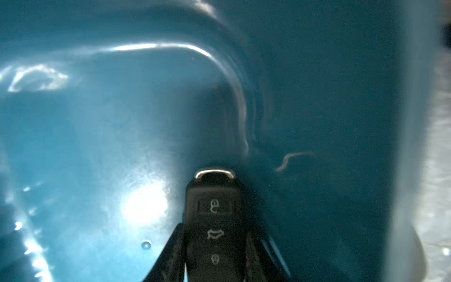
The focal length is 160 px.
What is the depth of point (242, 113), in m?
0.089
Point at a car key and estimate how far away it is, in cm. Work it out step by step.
Position in the image: (215, 231)
Edge pixels: (184, 225), (244, 225)
Span in pixels = 244 - 184 = 60 px
True span ≈ 2.9 cm
Distance from the camera = focal length · true span / span in pixels = 160 · 2.9 / 60 = 7.7 cm
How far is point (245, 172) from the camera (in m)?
0.092
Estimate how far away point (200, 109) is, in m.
0.085
